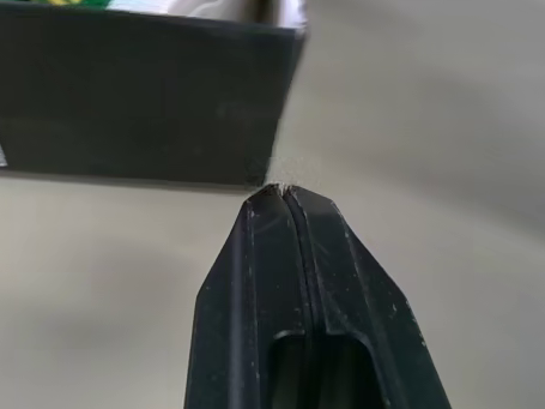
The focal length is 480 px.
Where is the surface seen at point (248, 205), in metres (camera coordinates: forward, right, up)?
(0.084, -0.004, 0.000)

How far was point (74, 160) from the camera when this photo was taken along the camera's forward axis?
5.77 inches

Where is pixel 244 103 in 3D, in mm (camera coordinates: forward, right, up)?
(133, -8, 29)

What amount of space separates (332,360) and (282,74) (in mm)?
84

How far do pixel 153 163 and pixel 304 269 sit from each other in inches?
3.72

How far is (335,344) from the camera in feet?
0.203

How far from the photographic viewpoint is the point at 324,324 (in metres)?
0.062

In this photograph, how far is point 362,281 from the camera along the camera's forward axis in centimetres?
6.8

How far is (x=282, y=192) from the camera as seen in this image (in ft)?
0.290

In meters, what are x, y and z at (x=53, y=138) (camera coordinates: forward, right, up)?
(0.138, -0.066, 0.020)

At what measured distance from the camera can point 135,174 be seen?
154 millimetres

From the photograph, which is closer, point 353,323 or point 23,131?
point 353,323

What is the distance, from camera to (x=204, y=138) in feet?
0.467

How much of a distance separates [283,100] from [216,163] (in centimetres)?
3.2

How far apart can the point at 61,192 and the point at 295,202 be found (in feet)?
0.333

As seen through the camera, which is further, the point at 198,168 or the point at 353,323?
the point at 198,168

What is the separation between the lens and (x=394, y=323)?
0.064 meters

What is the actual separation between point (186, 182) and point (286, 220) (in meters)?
0.088

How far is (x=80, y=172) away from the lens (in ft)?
0.498

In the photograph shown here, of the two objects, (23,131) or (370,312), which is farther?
(23,131)

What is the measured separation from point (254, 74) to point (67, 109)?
0.054m
